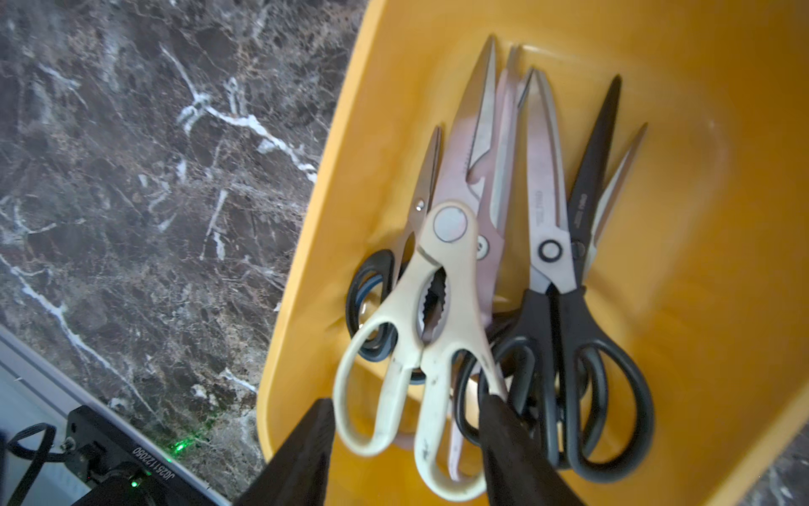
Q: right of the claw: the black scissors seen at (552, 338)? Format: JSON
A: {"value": true}
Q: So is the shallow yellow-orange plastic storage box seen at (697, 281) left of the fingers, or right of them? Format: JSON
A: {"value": "right"}
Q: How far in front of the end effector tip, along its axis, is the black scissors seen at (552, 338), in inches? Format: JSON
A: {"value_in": 1.3}
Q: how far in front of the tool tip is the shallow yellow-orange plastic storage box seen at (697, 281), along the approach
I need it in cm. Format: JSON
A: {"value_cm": 4.5}
